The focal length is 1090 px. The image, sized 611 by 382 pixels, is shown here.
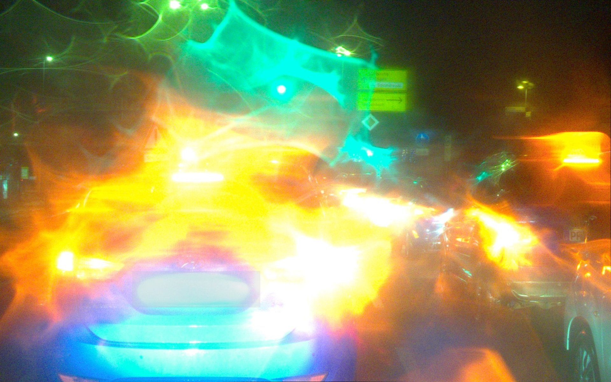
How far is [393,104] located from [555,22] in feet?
26.2

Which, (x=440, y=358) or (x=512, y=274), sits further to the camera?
(x=512, y=274)

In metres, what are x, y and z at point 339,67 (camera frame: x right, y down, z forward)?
(1.62, -5.40, 49.75)

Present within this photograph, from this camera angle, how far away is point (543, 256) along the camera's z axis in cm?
982

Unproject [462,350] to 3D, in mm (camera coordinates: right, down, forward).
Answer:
(1428, 1457, 9813)

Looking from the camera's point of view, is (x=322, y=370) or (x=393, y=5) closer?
(x=322, y=370)

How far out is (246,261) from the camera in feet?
18.4

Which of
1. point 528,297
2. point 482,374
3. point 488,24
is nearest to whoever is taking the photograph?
point 482,374

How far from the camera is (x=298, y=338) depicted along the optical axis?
559 centimetres

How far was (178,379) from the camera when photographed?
554cm

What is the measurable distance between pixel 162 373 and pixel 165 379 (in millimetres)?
36

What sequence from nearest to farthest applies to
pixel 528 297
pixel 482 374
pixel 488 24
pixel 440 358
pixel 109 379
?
pixel 109 379 < pixel 482 374 < pixel 440 358 < pixel 528 297 < pixel 488 24

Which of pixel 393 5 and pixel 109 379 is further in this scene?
pixel 393 5

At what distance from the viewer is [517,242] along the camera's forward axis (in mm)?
10049

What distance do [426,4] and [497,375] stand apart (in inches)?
1661

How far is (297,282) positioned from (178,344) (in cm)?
68

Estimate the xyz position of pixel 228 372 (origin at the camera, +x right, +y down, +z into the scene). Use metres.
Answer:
(-0.38, 0.93, 5.53)

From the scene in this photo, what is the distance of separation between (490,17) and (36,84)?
120 feet

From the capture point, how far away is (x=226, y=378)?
553 centimetres

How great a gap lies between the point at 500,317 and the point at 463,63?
40583 millimetres

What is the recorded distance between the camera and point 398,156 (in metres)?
49.9

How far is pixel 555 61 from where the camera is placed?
48052 mm

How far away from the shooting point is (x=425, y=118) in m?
45.9
